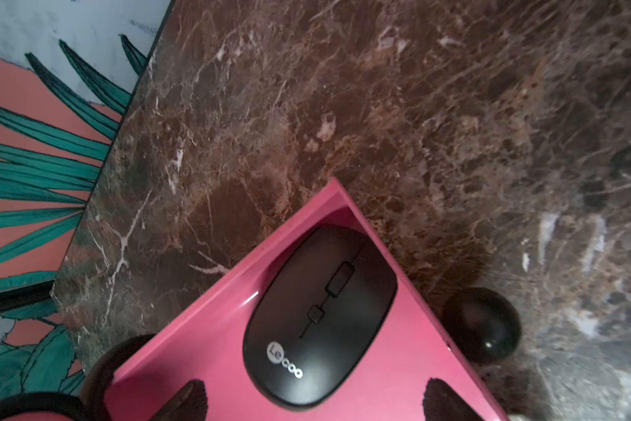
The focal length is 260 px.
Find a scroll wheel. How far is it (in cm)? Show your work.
Position in the image: (343, 274)
Opposite edges: (329, 294), (350, 263)
Size in the image = √((350 − 329)² + (294 − 263)²) = 37 px
Physical size ≈ 1.7 cm
Depth = focal length × physical size ÷ size in the image = 260 × 1.7 ÷ 37 = 11.9 cm
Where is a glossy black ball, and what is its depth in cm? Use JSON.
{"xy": [479, 316], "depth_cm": 10.9}
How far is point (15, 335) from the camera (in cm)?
50.6
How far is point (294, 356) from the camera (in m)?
0.125
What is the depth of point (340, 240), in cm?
13.2
